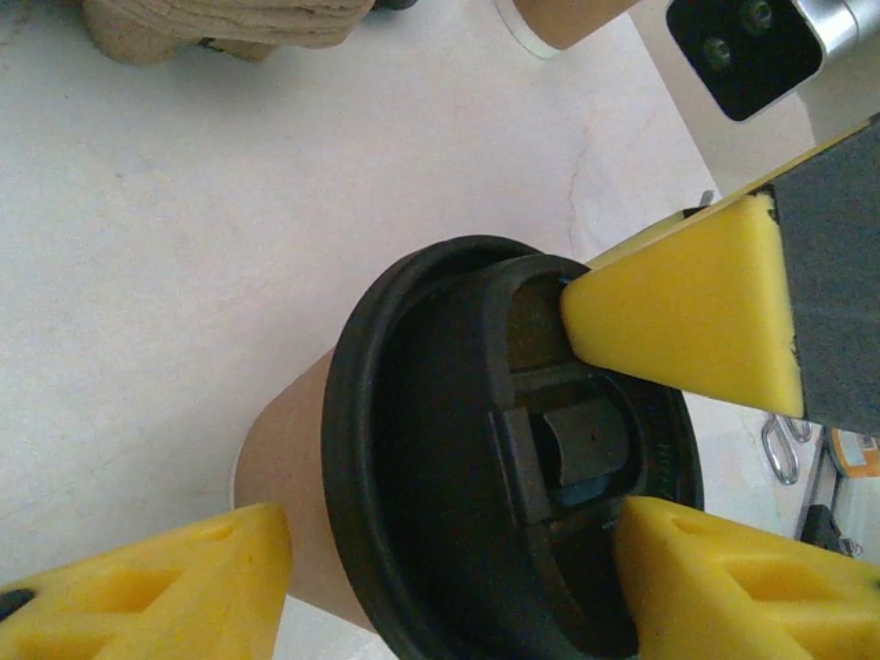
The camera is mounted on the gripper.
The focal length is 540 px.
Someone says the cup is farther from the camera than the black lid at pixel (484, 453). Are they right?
Yes
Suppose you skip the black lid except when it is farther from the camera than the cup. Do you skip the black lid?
Yes
